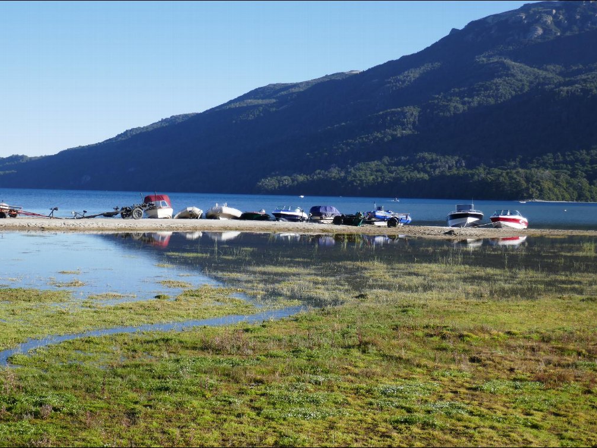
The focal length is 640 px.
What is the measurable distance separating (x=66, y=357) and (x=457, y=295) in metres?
17.8

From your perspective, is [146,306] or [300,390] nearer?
[300,390]

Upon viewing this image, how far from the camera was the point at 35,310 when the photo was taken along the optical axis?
70.9 ft

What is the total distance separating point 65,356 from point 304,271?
20334 mm

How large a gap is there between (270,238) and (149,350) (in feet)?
132

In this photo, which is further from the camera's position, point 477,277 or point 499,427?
point 477,277

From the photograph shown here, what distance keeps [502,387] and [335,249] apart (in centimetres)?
3441

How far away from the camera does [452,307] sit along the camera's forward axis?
24.6 meters

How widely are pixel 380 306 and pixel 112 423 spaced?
47.5 ft

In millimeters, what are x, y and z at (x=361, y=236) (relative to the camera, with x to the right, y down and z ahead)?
(6260, 1239, 63090)

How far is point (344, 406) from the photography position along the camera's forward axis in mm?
13152

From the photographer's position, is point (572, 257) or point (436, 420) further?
point (572, 257)

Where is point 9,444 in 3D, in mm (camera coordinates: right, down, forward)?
(-4996, 3800, 10905)

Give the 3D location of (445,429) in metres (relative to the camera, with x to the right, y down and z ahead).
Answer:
(2.80, 3.92, 12.17)

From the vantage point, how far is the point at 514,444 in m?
11.7

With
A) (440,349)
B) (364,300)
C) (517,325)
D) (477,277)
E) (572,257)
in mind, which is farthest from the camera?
(572,257)

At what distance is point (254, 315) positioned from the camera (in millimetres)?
22850

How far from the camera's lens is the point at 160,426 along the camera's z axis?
11.7 meters

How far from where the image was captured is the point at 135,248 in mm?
44647

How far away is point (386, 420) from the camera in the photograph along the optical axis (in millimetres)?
12517

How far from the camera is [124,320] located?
20512mm

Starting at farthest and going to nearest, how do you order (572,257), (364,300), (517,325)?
(572,257), (364,300), (517,325)

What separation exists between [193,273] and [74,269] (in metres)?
6.20
